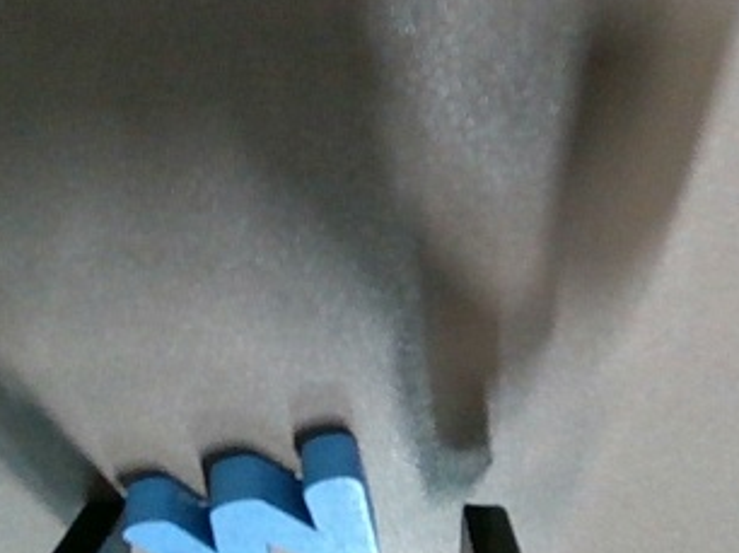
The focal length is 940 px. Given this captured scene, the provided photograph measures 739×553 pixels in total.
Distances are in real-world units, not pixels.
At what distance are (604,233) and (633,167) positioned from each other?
1.1cm

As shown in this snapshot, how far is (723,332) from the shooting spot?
0.13 meters

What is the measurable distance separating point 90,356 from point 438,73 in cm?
6.1

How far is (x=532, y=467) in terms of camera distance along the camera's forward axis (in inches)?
6.23

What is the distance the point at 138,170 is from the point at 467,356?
2.16 inches

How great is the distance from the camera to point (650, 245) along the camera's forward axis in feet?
0.39

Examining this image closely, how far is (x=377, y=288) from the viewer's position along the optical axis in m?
0.12

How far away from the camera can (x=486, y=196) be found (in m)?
0.11

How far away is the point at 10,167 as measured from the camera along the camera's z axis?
0.320 feet

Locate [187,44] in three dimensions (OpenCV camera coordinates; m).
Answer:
(-0.018, -0.022, 0.088)

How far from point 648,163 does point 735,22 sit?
0.063ft

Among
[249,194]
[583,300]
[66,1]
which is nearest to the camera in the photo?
[66,1]

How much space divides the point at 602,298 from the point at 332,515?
0.186ft

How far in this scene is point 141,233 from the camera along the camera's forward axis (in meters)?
0.11

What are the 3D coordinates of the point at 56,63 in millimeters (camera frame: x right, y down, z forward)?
(-30, -20, 88)

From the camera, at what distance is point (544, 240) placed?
4.54 inches

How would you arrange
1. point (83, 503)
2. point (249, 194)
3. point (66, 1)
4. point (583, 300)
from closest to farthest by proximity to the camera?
point (66, 1), point (249, 194), point (583, 300), point (83, 503)

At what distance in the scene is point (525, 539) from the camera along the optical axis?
7.04 inches

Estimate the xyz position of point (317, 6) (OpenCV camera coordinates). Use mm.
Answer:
(-5, -25, 87)

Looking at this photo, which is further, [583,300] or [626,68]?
[583,300]

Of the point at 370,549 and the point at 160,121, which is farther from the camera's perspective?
the point at 370,549

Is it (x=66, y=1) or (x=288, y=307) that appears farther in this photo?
(x=288, y=307)

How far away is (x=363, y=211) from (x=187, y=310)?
2.7 cm
